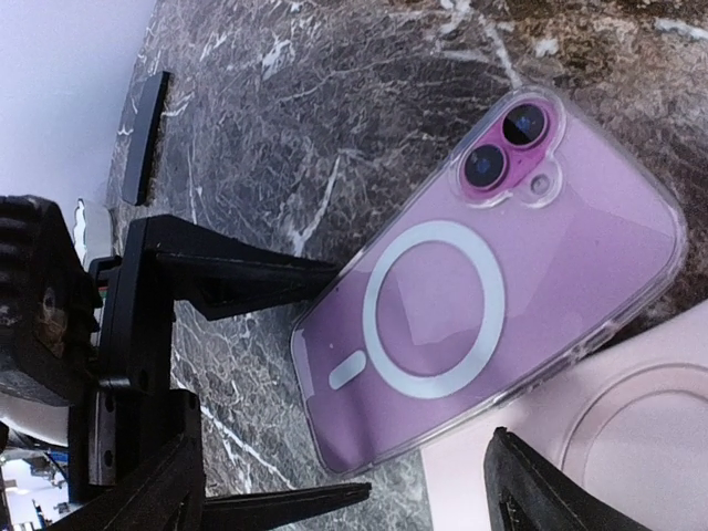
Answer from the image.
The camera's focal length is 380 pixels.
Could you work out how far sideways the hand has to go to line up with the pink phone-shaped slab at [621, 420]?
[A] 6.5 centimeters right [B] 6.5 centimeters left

A

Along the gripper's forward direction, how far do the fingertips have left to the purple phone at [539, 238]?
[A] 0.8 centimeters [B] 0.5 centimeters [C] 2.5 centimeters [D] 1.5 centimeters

C

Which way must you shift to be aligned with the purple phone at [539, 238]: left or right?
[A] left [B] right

B

